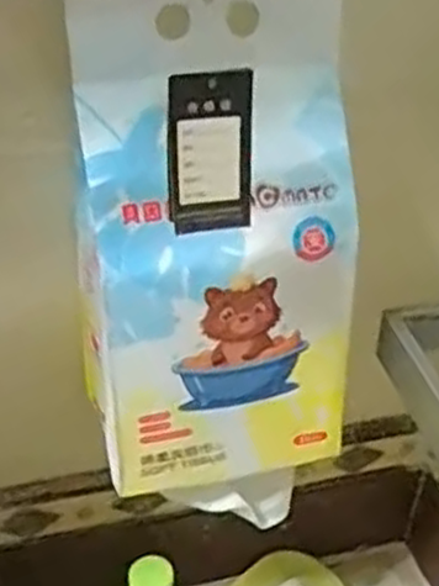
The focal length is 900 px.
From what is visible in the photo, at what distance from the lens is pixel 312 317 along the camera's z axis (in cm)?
57.0

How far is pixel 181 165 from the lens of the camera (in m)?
0.43

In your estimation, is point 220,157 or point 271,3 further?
point 271,3

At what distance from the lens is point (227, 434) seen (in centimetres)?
59.7

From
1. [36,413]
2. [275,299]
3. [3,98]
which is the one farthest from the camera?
[36,413]

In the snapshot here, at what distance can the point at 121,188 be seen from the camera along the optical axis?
515mm

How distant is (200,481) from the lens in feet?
2.01

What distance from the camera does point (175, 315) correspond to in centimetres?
53.1

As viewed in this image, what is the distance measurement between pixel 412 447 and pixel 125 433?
359mm

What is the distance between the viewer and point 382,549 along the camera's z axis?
934mm

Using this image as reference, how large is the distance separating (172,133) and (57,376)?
0.32 metres

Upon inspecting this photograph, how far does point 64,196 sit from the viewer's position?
1.978 ft

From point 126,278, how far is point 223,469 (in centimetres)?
17.5

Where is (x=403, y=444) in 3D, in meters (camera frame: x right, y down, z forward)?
(0.173, 0.143, 0.831)

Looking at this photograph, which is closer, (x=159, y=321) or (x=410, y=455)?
(x=159, y=321)

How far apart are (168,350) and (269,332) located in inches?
2.57

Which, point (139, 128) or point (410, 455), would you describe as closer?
point (139, 128)

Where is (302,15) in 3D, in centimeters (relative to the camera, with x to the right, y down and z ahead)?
(4.8, -15.8, 51.7)

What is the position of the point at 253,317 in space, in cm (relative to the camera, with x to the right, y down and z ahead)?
(2.1, 1.5, 55.3)

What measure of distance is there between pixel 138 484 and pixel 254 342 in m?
0.13

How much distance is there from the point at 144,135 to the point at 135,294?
0.09 metres

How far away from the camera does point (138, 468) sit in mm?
592

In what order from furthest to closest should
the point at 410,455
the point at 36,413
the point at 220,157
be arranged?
the point at 410,455 > the point at 36,413 > the point at 220,157
